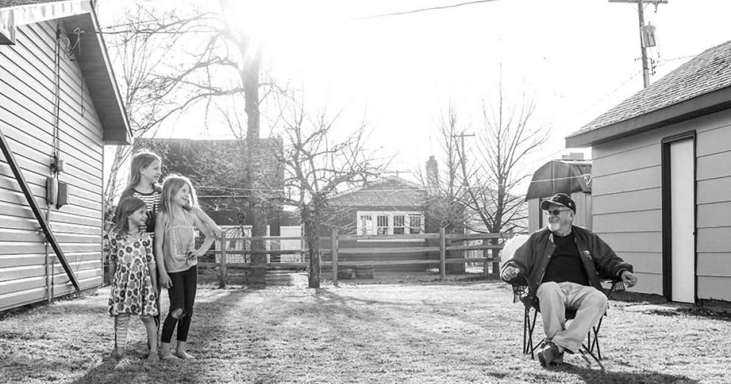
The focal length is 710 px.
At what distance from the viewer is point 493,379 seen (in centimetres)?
460

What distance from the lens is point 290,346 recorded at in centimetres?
603

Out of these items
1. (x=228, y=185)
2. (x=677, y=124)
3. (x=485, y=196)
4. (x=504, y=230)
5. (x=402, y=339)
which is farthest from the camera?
(x=504, y=230)

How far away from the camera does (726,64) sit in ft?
31.7

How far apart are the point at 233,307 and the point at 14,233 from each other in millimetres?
2906

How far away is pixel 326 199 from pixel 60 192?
6.68 meters

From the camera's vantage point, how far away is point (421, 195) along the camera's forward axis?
26875mm

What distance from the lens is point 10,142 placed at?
8.24 m

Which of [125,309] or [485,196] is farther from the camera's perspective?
[485,196]

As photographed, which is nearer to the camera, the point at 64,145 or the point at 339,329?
the point at 339,329

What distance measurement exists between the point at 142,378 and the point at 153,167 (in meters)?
1.53

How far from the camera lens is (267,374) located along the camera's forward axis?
479 centimetres

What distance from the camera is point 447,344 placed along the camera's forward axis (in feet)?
20.3

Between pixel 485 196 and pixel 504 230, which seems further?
pixel 504 230

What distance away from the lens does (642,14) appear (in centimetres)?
2041

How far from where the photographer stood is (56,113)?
1010 cm

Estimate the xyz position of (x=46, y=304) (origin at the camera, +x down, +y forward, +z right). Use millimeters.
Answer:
(1501, 9508, -4259)

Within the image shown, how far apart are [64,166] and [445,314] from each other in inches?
230

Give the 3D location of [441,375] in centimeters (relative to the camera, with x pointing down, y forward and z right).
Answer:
(123, 477, 51)

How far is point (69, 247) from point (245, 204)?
1017 centimetres

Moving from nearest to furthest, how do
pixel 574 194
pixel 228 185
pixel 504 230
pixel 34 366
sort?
1. pixel 34 366
2. pixel 574 194
3. pixel 228 185
4. pixel 504 230

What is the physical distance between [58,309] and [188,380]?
4.95 meters

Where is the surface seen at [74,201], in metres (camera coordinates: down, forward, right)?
(0.15, 11.12, -4.55)
